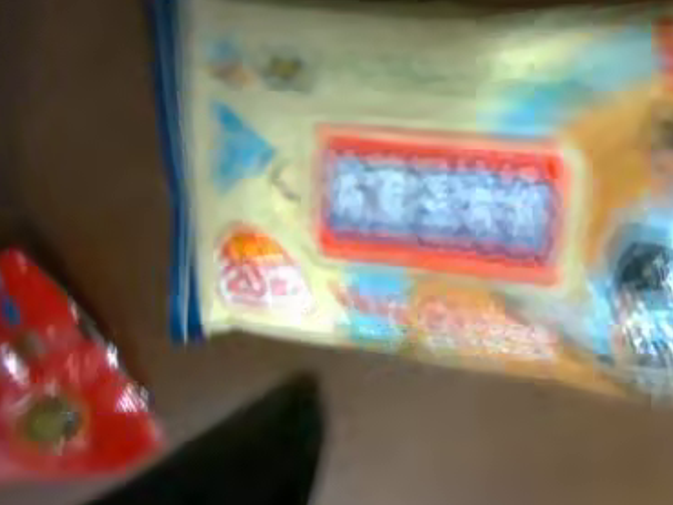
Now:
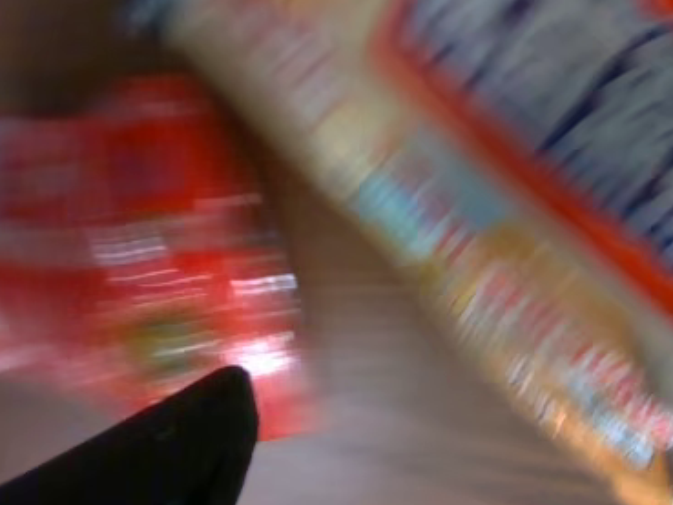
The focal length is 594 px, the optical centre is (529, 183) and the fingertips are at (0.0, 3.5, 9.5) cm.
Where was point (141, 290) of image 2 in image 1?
[21, 391]
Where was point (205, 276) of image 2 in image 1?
[61, 369]
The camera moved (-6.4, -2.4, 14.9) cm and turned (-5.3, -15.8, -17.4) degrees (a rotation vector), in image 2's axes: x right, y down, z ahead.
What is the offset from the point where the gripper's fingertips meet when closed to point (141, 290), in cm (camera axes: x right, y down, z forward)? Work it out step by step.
Same point in image 1: (21, 391)
Lens distortion: small
Without the rotation = (21, 391) rotated by (5.3, 15.8, 17.4) degrees = (236, 193)
Shift in y = 193 - 290 = -97 px
Pixels from centre = 193 - 183 = 10 px
Depth = (focal length · move down - pixels from centre · move ahead) / shift = (594 · (-2.4) - 10 · 14.9) / (-97) = (-1425.6 - 149) / (-97) = -1574.6 / (-97) = 16.2 cm
Right of the camera ≈ -10.7 cm
Down from the camera ≈ 3.0 cm
From the fingertips = (right, down, depth) - fingertips = (-10.7, 3.0, 16.2) - (0.0, 3.5, 9.5) = (-10.7, -0.5, 6.7) cm
If I closed now, would that point be between the fingertips? no
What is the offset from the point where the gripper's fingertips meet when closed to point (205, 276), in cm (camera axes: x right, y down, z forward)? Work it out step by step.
Same point in image 1: (61, 369)
Lens distortion: small
Without the rotation = (61, 369) rotated by (5.3, 15.8, 17.4) degrees = (267, 186)
Shift in y = 186 - 276 = -90 px
Pixels from centre = 186 - 183 = 3 px
Depth = (focal length · move down - pixels from centre · move ahead) / shift = (594 · (-2.4) - 3 · 14.9) / (-90) = (-1425.6 - 44.7) / (-90) = -1470.3 / (-90) = 16.3 cm
Right of the camera = (x - centre x) · depth / focal length = (205 - 529) · 16.3 / 594 = -8.9 cm
Down from the camera = (y - centre y) · depth / focal length = (276 - 183) · 16.3 / 594 = 2.6 cm
From the fingertips = (right, down, depth) - fingertips = (-8.9, 2.6, 16.3) - (0.0, 3.5, 9.5) = (-8.9, -0.9, 6.8) cm
If I closed now, would that point be between the fingertips? no
